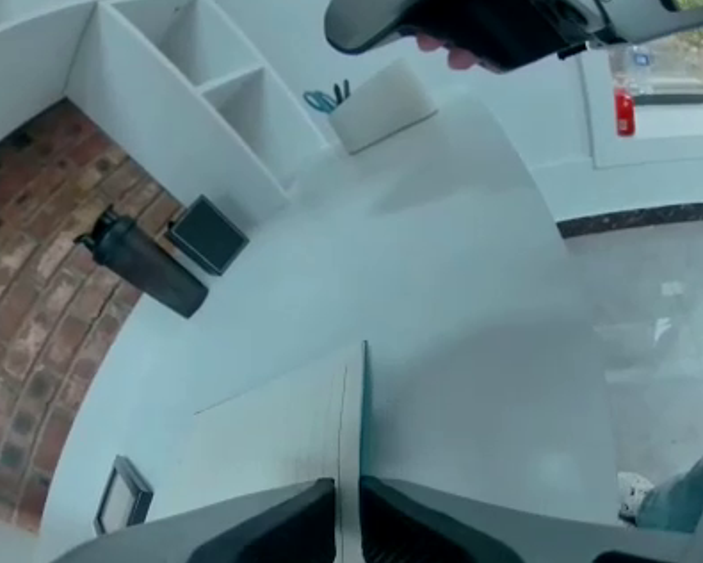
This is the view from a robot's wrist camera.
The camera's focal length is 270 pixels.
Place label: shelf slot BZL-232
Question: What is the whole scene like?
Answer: A white table with a curved-looking edge stands beside a brick surface and white shelves. Several objects sit on it, and a gripper reaches in from the bottom. Part of another hand-held device shows at the top.

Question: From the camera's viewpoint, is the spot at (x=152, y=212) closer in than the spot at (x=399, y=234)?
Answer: No.

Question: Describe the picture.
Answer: A gripper is at a pale book on a white table, with a few other items standing near a shelf unit.

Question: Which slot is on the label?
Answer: BZL-232

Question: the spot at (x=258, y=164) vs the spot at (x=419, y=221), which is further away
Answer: spot at (x=258, y=164)

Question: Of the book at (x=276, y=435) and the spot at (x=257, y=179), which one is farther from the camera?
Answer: spot at (x=257, y=179)

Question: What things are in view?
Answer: Book, dark bottle, black box, small frame, scissors, white holder, shelves

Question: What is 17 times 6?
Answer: 102

